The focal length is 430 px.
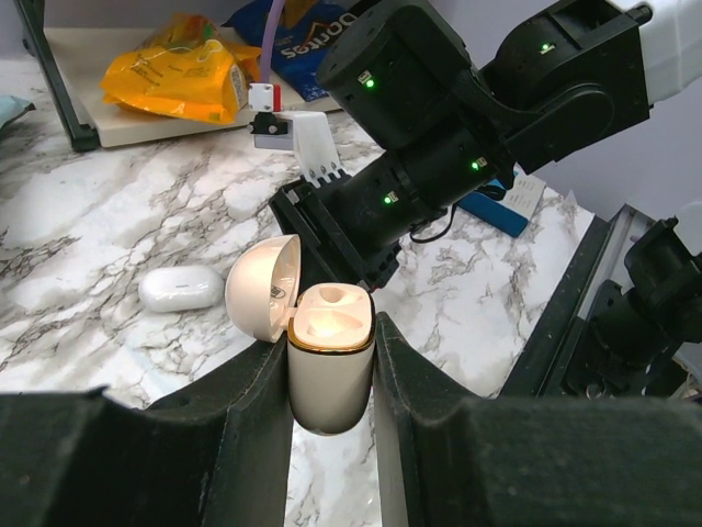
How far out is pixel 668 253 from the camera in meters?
0.368

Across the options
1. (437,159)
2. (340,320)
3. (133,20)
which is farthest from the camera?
(133,20)

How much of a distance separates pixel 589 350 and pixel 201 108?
0.480m

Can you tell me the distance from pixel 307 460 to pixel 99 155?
0.390m

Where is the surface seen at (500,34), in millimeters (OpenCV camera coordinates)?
(221, -353, 642)

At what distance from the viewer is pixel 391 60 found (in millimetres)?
218

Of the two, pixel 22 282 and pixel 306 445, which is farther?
pixel 22 282

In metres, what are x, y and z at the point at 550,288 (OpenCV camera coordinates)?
(0.233, 0.023, 0.507)

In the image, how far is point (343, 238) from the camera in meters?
0.291

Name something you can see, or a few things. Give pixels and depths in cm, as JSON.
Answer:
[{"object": "charging case", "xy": [326, 389], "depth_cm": 10.3}, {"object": "marble table", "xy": [99, 220], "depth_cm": 40.6}]

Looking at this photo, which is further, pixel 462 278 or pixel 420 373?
pixel 462 278

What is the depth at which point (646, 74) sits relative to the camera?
0.212m

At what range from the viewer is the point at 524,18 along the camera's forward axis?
2.014 ft

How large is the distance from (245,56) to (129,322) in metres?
0.376

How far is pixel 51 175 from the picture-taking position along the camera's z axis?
42.9cm

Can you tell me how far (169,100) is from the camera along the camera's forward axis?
45.4 centimetres

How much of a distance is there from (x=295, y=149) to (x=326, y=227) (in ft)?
0.202

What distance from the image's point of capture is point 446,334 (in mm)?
421
